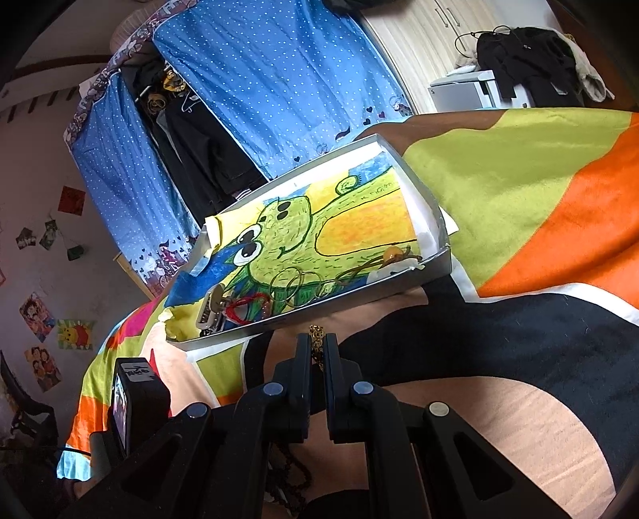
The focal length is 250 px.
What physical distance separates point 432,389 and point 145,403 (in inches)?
7.47

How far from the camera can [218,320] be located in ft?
0.831

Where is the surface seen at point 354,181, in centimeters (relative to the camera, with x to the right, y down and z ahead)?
(5.4, -13.4, 32.0)

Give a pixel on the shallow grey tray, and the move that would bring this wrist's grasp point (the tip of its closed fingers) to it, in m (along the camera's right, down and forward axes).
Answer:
(435, 268), offset (0.092, -0.044, 0.045)

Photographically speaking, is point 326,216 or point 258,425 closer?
point 258,425

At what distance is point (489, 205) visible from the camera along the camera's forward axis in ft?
0.573

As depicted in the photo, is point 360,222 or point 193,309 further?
point 193,309

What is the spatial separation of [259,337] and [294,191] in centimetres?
23.9

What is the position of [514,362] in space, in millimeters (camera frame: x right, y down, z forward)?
(129, 55, 113)

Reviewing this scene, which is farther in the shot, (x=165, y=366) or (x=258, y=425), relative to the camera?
(x=165, y=366)

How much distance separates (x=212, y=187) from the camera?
966mm

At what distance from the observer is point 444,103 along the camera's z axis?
0.635 m

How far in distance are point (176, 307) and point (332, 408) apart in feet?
1.051

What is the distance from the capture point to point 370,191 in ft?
0.955

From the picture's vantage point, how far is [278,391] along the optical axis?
2.84 inches

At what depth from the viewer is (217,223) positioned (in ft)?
1.322

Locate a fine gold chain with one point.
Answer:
[316, 339]

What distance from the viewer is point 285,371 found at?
0.290 ft

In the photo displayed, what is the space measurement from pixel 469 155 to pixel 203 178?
1022 mm
